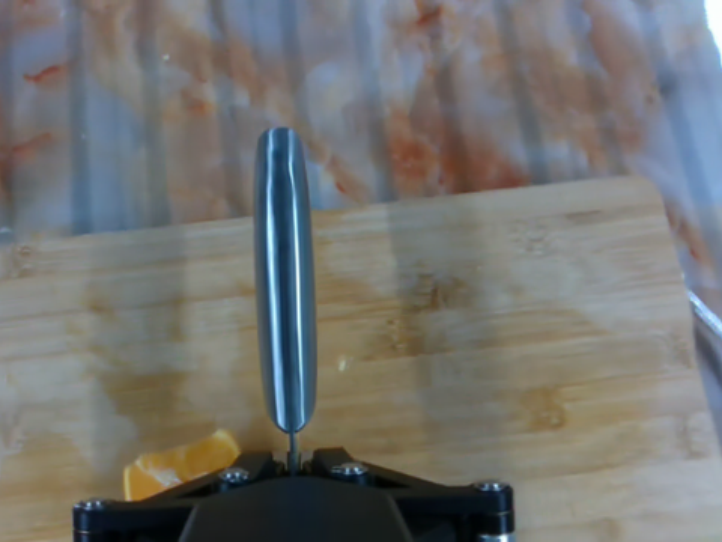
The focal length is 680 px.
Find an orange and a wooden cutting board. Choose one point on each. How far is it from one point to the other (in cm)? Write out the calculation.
Orange: pixel (161, 468), depth ≈ 28.3 cm
Wooden cutting board: pixel (509, 369), depth ≈ 31.1 cm
Offset across the image ≈ 15.7 cm
Depth offset = 31.1 − 28.3 = 2.8 cm
Straight-line distance = √(offset across the image² + depth offset²) = √(15.7² + 2.8²) = 15.9 cm
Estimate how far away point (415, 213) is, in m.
0.332
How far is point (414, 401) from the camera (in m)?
0.308
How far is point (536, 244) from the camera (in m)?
0.326
